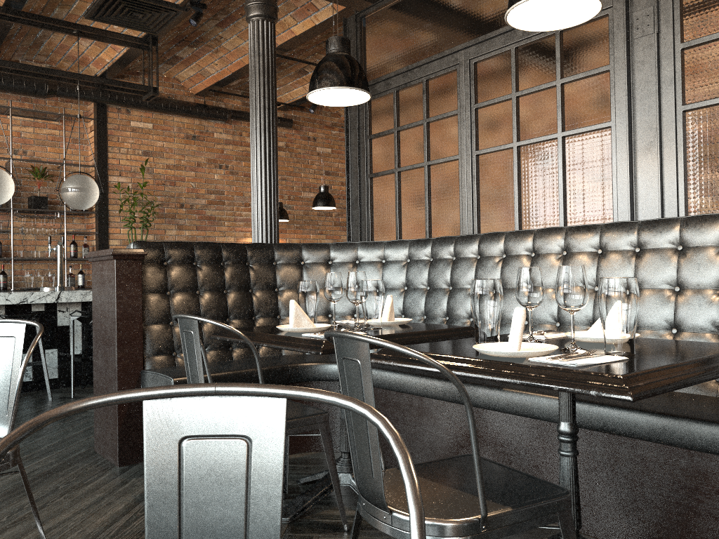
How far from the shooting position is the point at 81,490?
293 centimetres

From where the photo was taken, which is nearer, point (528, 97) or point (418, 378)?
point (418, 378)

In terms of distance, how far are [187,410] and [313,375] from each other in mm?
2760

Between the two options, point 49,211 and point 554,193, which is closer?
point 554,193

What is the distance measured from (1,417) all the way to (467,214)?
287cm

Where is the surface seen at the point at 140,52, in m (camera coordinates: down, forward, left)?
(-2.38, 6.82, 2.40)

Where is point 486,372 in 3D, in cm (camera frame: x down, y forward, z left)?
(26, 157, -32)

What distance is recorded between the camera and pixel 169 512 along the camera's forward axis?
2.38ft

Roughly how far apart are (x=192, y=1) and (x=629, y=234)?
4.51m

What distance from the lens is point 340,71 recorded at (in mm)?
2653

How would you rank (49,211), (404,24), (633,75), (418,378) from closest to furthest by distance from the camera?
1. (418,378)
2. (633,75)
3. (404,24)
4. (49,211)

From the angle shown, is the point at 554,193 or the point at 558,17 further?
the point at 554,193

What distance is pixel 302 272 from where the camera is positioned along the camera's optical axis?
13.2ft

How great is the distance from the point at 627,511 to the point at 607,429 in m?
0.29

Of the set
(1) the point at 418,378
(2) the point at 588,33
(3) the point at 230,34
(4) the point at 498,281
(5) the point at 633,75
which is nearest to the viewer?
(4) the point at 498,281

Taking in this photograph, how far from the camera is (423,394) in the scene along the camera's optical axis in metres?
2.95

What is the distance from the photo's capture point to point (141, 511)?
265 centimetres

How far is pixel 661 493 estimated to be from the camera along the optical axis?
2105 mm

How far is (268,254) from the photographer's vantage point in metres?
3.99

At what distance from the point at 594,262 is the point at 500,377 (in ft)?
5.10

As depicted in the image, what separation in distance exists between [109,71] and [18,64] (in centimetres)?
186

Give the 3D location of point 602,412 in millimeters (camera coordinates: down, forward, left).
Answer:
(514, 2238, -874)

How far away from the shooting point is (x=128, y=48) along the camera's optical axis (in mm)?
6751
